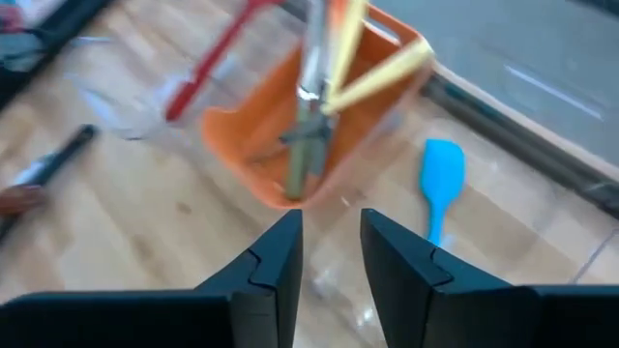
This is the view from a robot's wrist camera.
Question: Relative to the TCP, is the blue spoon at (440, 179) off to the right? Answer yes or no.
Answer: yes

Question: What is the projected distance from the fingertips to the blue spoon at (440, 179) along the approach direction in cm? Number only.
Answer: 19.0

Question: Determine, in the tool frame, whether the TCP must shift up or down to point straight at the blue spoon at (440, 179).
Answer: down

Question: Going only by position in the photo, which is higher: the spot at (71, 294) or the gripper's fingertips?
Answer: the gripper's fingertips

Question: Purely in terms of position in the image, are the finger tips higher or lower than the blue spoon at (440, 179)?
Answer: lower

